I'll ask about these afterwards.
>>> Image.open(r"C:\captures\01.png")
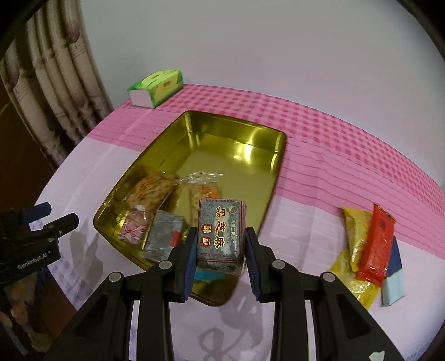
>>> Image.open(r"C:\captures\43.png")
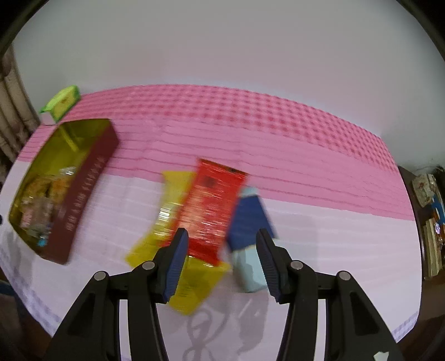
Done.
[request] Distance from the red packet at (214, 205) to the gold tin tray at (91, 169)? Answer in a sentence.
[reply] A straight line from the gold tin tray at (91, 169) to the red packet at (214, 205) would be 18.1 centimeters long.
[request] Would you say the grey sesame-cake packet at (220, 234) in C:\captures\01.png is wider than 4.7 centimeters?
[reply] no
